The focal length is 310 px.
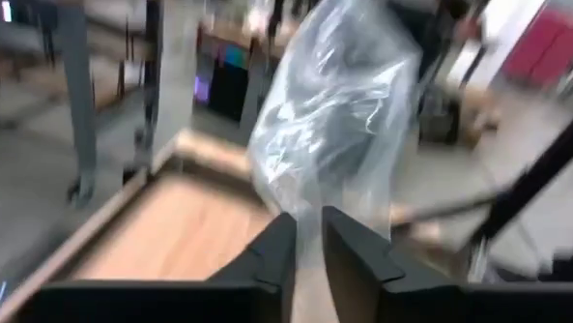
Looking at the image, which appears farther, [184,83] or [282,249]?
[184,83]

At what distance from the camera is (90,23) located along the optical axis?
1601mm

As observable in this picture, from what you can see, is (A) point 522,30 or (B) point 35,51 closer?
(B) point 35,51

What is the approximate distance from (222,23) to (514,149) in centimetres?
371.1

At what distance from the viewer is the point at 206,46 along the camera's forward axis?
2.212 meters

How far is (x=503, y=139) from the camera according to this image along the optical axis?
396.3cm

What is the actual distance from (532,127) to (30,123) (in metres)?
5.800

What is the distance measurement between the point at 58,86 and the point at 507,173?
151.51 inches

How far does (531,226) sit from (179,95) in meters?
3.203

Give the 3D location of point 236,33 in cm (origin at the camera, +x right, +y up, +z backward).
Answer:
(-33.7, 85.5, -209.9)

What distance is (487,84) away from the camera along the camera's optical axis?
402.6cm

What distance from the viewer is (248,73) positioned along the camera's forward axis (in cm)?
223.5

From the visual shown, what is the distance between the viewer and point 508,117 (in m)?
4.570

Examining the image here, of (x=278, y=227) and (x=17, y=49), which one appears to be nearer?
(x=278, y=227)

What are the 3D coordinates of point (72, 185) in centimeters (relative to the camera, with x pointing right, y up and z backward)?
(-115.0, -12.8, -165.3)

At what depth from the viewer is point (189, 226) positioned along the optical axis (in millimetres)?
639

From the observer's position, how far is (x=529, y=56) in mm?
3994

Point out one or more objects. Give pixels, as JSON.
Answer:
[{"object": "bag", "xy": [333, 117]}]
